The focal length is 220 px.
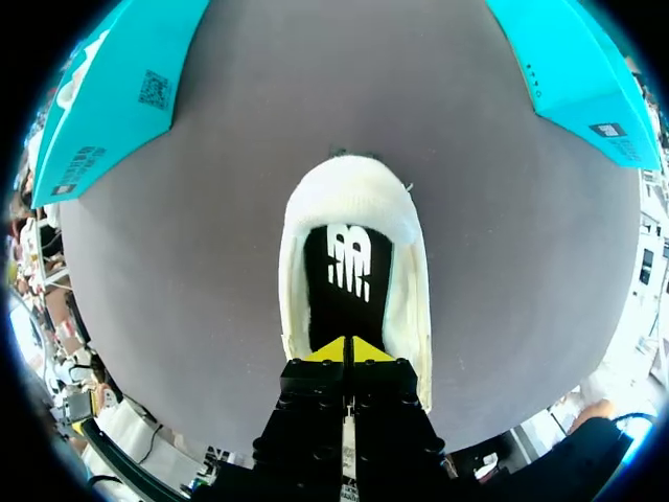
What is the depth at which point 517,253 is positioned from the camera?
0.618ft

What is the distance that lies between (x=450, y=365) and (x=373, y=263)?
18.6cm

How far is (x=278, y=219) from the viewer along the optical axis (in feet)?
0.586

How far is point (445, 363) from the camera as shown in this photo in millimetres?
224

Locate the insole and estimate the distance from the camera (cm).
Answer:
[345, 276], 14.7 cm

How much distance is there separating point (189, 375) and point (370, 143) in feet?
1.280

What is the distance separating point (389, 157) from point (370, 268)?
0.094 m

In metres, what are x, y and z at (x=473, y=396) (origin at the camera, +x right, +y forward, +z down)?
(0.189, 0.248, 0.214)

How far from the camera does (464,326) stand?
210 mm

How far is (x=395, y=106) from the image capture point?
0.154 m

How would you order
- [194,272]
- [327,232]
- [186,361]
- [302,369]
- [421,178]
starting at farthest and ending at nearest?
[186,361], [194,272], [421,178], [327,232], [302,369]

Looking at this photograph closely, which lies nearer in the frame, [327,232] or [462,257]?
[327,232]

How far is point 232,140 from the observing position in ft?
0.521

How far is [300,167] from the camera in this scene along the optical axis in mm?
168

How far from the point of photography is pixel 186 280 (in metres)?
0.194

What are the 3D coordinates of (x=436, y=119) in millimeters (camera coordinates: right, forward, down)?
(76, 156, -121)

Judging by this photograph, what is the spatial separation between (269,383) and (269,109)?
300mm

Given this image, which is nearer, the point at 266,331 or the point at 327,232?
the point at 327,232
